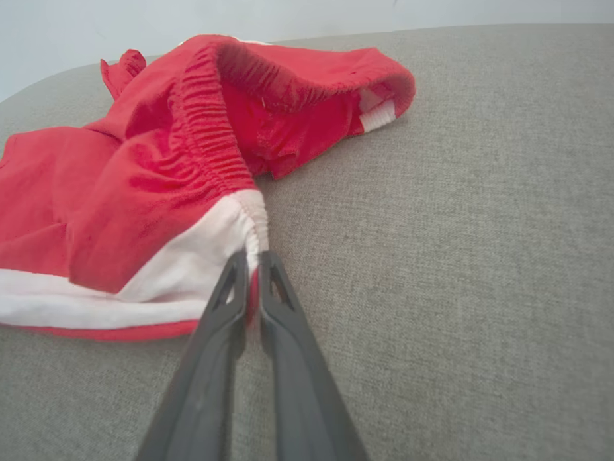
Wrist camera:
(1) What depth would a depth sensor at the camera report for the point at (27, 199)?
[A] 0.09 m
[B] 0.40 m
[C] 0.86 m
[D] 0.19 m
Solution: [D]
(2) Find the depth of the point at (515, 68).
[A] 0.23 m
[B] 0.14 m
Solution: [A]
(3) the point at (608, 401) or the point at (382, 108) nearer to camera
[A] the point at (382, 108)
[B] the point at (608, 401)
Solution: [B]
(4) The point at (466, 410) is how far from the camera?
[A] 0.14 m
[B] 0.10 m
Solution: [B]
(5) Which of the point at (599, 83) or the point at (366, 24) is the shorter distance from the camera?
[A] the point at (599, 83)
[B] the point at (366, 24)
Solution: [A]
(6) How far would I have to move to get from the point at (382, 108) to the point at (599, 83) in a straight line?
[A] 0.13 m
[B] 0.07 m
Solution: [A]
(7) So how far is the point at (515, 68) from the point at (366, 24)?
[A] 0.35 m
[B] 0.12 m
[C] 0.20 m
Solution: [A]
